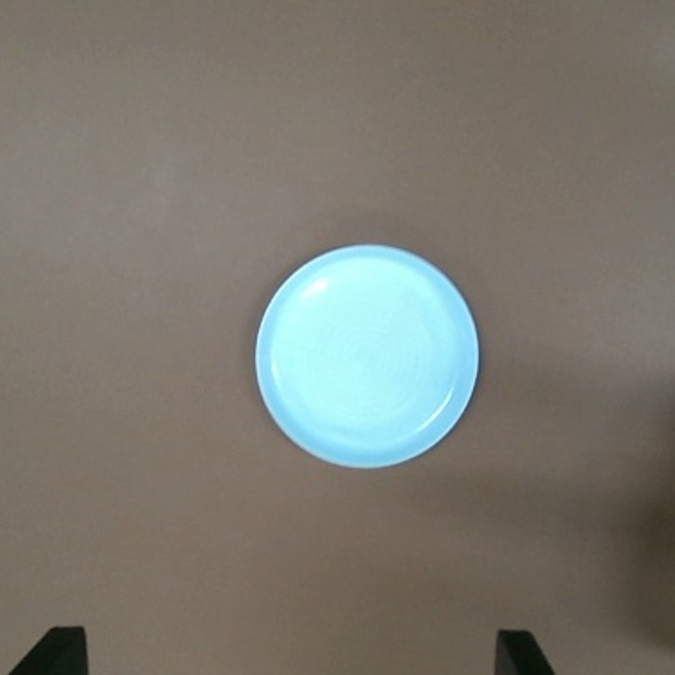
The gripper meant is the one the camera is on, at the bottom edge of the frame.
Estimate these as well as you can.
Lateral offset direction of the light blue plate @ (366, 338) relative to the TCP: left or right? right
How much further along its pointing direction must the tool tip go to reach the level of the light blue plate? A rough figure will do. roughly 43cm
wrist cam says up or down from the gripper's centerline for the light blue plate? up
